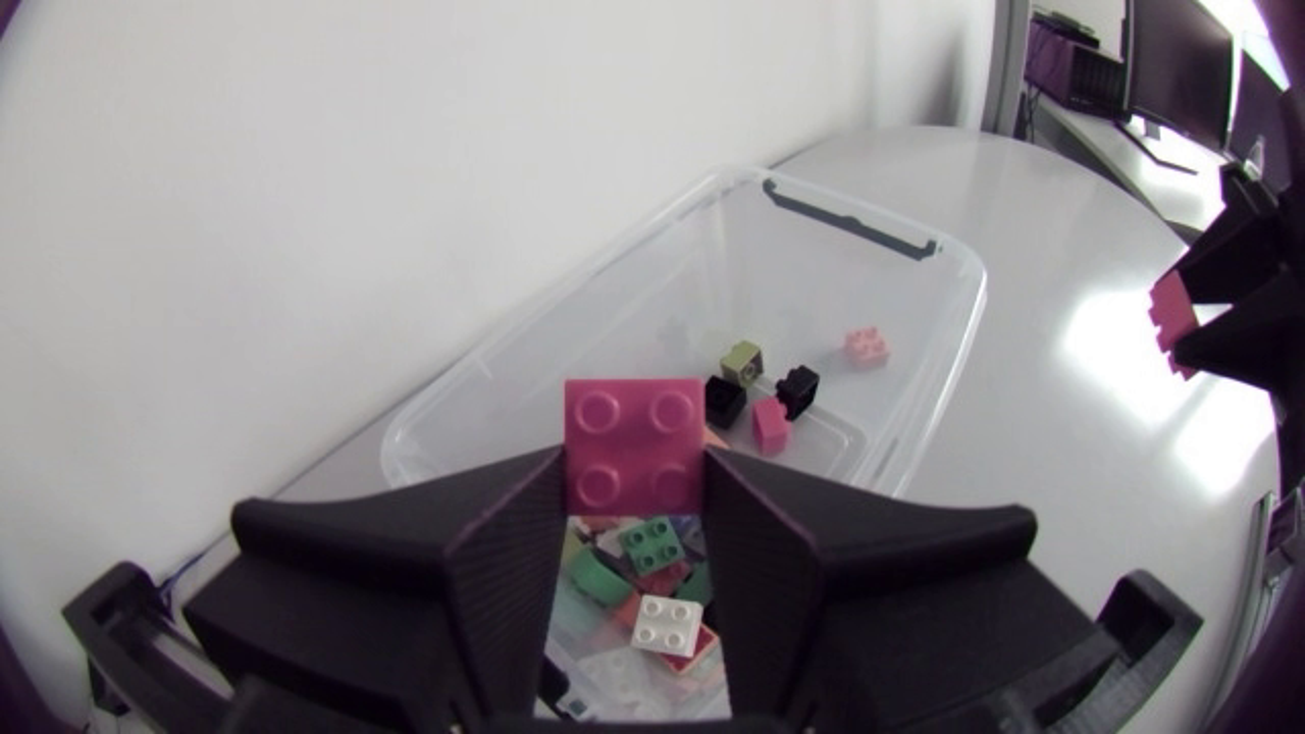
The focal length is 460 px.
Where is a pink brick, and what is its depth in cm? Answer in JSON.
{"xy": [637, 418], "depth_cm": 10.0}
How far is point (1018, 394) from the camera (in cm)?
31.1
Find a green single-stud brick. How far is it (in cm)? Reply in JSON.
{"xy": [741, 363], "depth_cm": 36.1}
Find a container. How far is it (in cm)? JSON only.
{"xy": [771, 264], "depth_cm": 31.9}
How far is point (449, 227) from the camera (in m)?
0.404
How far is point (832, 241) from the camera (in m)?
0.275
